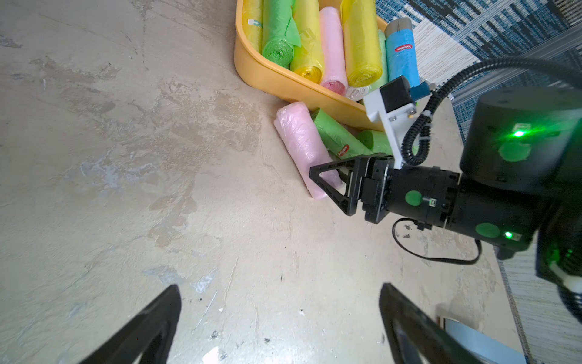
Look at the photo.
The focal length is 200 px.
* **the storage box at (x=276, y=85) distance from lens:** 0.295 m.
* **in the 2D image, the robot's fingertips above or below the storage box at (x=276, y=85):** Below.
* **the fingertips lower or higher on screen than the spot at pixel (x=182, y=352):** Higher.
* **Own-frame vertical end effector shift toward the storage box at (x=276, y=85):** Up.
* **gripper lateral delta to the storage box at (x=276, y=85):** Left 0.006 m.
